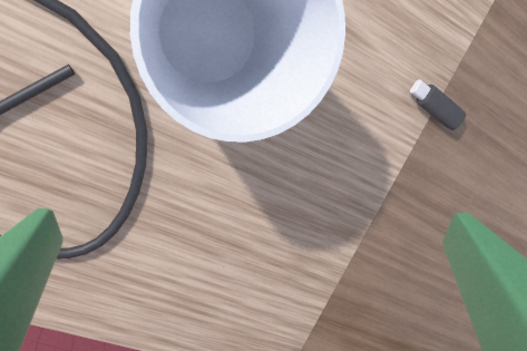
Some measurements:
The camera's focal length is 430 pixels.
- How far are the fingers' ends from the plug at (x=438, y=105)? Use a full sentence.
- Distance from the claw tips to the plug at (x=438, y=105) is estimated at 22.4 cm.
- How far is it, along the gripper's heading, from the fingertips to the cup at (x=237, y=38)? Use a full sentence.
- The forward distance from the fingertips along the approach axis to the cup at (x=237, y=38) is 16.0 cm.
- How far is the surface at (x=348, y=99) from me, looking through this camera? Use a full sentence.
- In camera coordinates, the surface at (x=348, y=99) has a depth of 28.6 cm.
